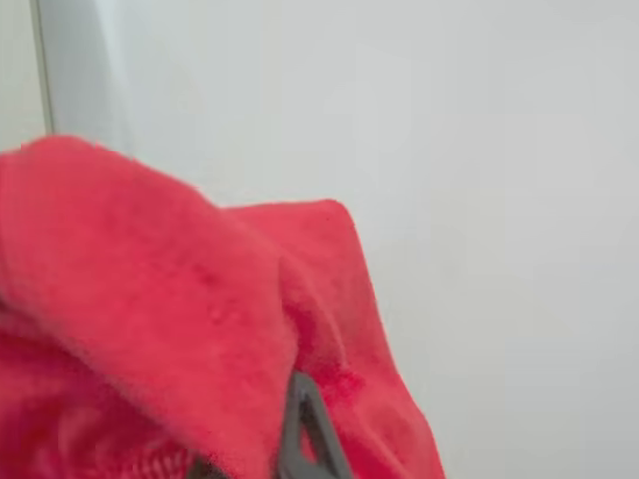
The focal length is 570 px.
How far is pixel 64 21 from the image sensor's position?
0.798 m

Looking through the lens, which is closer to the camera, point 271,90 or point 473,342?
point 473,342

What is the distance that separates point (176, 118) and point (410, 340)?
19.96 inches

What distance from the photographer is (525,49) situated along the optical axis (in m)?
0.557

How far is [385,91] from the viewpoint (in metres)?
0.659

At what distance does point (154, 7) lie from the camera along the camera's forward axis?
89.3 centimetres

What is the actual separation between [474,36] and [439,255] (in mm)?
215

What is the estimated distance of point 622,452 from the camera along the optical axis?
1.793ft

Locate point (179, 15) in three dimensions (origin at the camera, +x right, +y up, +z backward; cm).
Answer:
(-20.0, 31.2, -85.9)

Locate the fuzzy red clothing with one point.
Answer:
[96, 274]

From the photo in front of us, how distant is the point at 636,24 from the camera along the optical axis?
19.56 inches

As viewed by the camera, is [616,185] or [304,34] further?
[304,34]

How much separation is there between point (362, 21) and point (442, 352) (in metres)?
0.376

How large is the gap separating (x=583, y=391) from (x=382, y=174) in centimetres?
31.7

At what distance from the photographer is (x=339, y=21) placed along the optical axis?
68.7 centimetres

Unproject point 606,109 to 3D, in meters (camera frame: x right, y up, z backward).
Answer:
(0.241, 0.107, -0.519)

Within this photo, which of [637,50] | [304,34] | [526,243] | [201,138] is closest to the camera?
[637,50]

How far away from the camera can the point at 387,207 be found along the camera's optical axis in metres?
0.684
